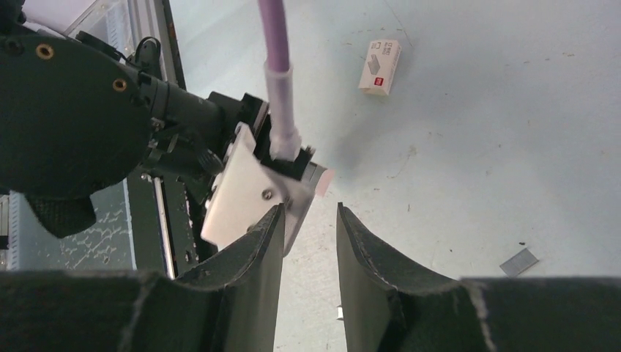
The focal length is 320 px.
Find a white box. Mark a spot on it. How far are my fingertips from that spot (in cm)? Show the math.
Where the fingertips would meet: pixel (309, 212), depth ≈ 14.9 cm
White box: pixel (384, 48), depth ≈ 32.7 cm
Forward = object depth − fingertip depth = 32.7 − 14.9 = 17.8 cm
Right of the fingertips ≈ 7.6 cm
Down from the fingertips ≈ -15.0 cm
Straight-line distance = √(forward² + right² + down²) = √(17.8² + 7.6² + (-15.0)²) = 24.5 cm
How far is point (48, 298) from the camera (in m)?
0.032
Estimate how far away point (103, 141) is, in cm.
11.6
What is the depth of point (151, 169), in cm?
20.2
